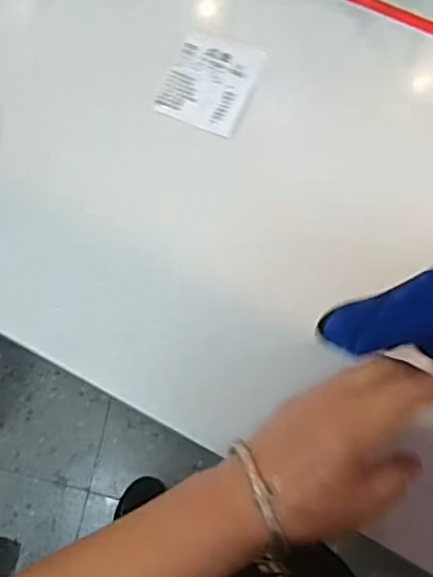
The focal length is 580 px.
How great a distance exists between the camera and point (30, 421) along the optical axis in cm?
127.8

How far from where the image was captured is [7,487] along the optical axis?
4.107ft

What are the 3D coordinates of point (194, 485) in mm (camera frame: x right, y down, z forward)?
(-15, 115, 358)

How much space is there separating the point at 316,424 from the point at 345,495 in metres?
0.037

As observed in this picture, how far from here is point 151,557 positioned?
0.323 m

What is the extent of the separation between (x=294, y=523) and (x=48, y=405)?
1.053 m

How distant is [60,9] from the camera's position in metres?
0.551

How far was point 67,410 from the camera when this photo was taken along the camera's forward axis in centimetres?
128.5

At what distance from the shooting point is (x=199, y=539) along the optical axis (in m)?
0.326

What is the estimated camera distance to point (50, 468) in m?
1.266

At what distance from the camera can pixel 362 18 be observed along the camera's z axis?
554 mm

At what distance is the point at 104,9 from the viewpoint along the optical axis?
55.4 cm

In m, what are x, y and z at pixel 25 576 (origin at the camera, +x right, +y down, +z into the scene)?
(-0.105, 0.154, 0.322)

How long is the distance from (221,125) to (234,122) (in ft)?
0.039

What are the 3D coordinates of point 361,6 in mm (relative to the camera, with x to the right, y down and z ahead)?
(137, -270, 550)
